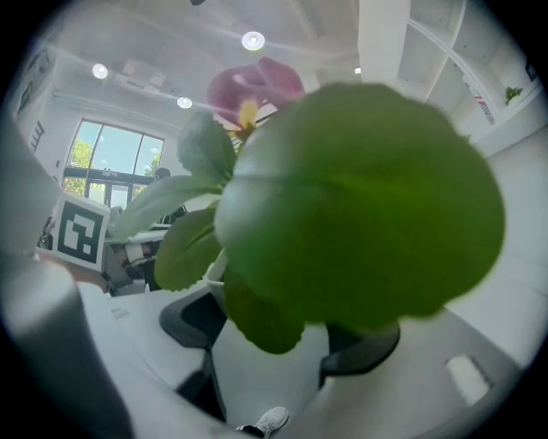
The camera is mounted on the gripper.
Find the distance between the spot at (211, 311) and the camera. [centimeters] Use a full sentence. Answer: The distance from the camera to the spot at (211, 311) is 6.4 centimetres.
